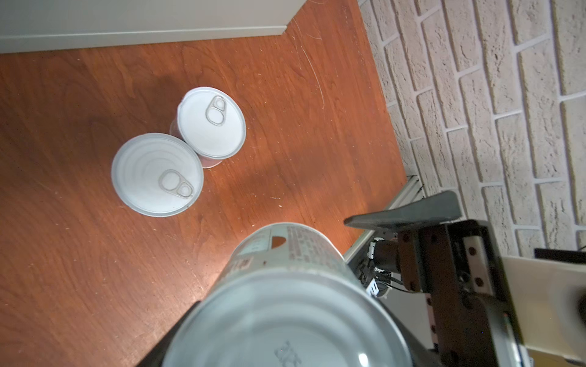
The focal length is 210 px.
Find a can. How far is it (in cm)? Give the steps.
Location: (208, 124)
Endpoints: (189, 145), (233, 100)
Size in the image = √((233 − 189)² + (145 − 100)²) = 63 px
True size ≈ 7.3 cm
Distance from the camera = focal length × true size / size in the image = 210 × 7.3 / 63 = 24.3 cm
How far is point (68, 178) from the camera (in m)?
0.204
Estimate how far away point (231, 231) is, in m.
0.297
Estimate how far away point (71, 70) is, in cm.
21.0
